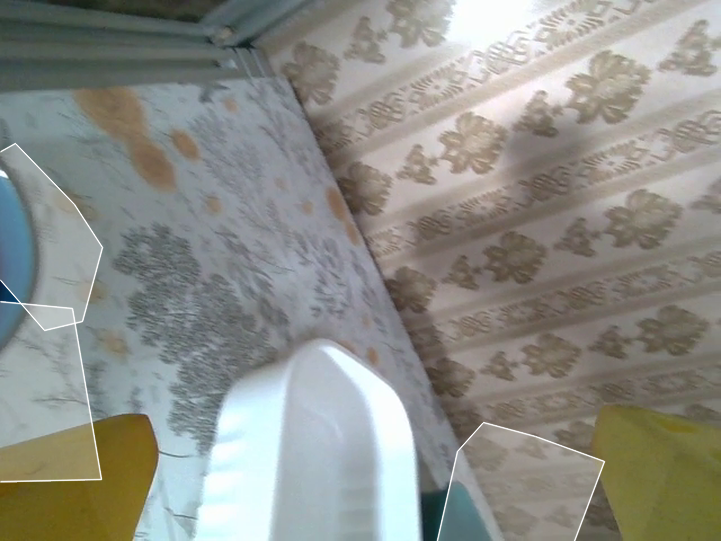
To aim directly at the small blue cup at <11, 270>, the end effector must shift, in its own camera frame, up.
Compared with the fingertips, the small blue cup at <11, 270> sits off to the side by 9.7 centimeters left.
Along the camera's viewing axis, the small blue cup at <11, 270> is 11.7 centimeters out.
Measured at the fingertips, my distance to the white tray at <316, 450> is 26.5 centimeters.
